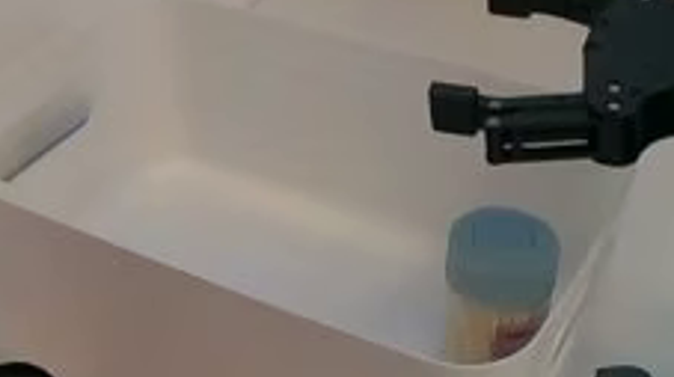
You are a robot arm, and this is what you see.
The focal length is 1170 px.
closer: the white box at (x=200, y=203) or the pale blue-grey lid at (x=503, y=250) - the pale blue-grey lid
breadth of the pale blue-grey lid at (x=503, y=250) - 4.5 centimeters
